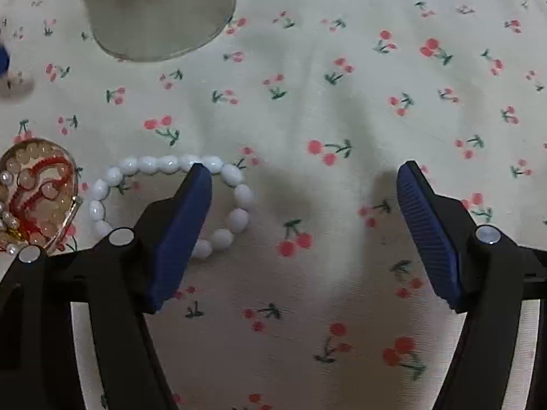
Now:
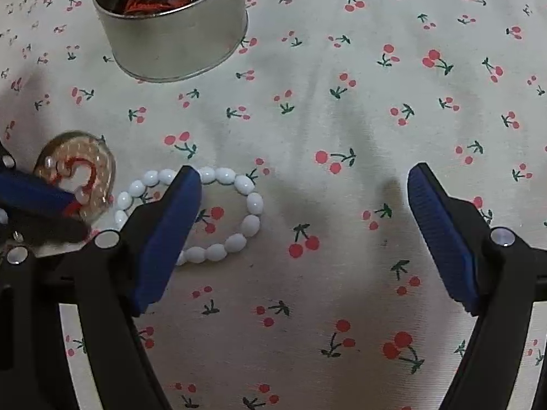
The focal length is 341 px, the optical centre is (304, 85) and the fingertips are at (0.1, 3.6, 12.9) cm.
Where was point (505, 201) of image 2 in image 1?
[506, 198]
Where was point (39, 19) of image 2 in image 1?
out of view
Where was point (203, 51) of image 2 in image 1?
[189, 29]
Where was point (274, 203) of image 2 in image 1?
[264, 196]
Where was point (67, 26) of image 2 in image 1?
[45, 0]
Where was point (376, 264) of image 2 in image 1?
[374, 263]
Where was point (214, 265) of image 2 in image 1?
[199, 263]
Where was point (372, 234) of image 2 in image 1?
[369, 232]
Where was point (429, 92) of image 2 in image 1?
[428, 83]
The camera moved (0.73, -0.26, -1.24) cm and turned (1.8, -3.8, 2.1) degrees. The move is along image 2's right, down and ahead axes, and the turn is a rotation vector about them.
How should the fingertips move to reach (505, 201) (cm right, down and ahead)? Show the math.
In image 1: (506, 198)
Lens distortion: noticeable, but triangulation still works here
With the camera's turn undone = (506, 198) rotated by (-1.8, 3.8, -2.1) degrees = (545, 207)
Shift in x = 545 - 505 = 40 px
Pixels from centre = 545 - 304 = 241 px
Depth = (focal length * move right - pixels from centre * move ahead) / shift = (341 * 0.73 - 241 * (-1.24)) / 40 = (248.93 - (-298.84)) / 40 = 547.77 / 40 = 13.7 cm
Right of the camera: about 9.7 cm
Down from the camera: about 5.6 cm
From the fingertips = (right, down, depth) - fingertips = (9.7, 5.6, 13.7) - (0.1, 3.6, 12.9) = (9.6, 2.0, 0.8) cm
Between the fingers? no
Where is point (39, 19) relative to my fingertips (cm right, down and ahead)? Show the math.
In image 1: out of view, so can't triangulate
Estimated depth: about 22.0 cm
Right of the camera: about -22.5 cm
Down from the camera: about -5.6 cm
From the fingertips = (right, down, depth) - fingertips = (-22.5, -5.6, 22.0) - (0.1, 3.6, 12.9) = (-22.6, -9.2, 9.1) cm
Between the fingers? no
